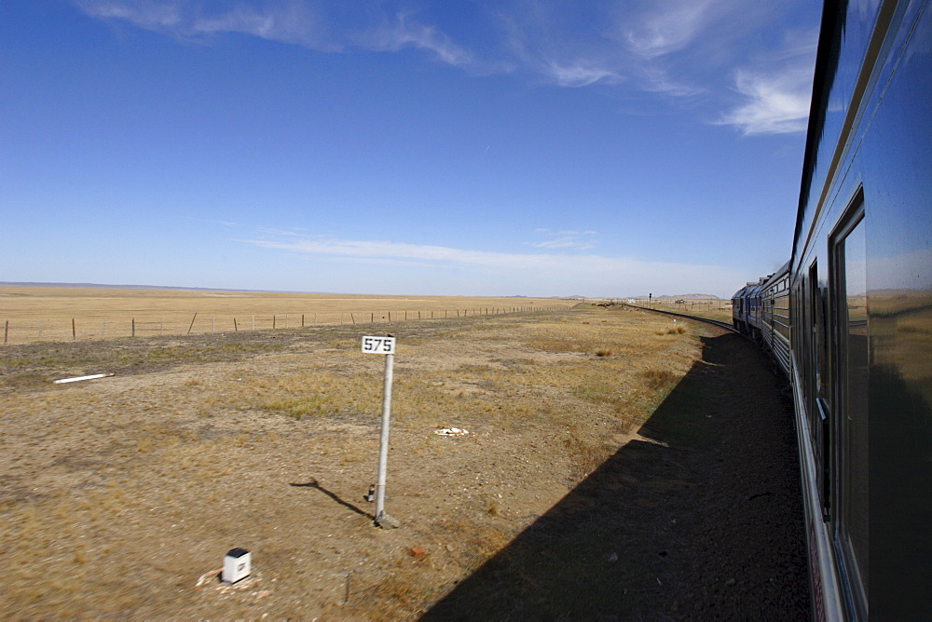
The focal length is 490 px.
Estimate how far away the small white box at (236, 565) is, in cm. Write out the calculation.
Endpoints: (235, 547), (235, 583)
Actual span ≈ 33.2 cm
Apparent span = 583 − 547 = 36 px
Depth = focal length × actual span ÷ apparent span = 490 × 33.2 ÷ 36 = 451.9 cm
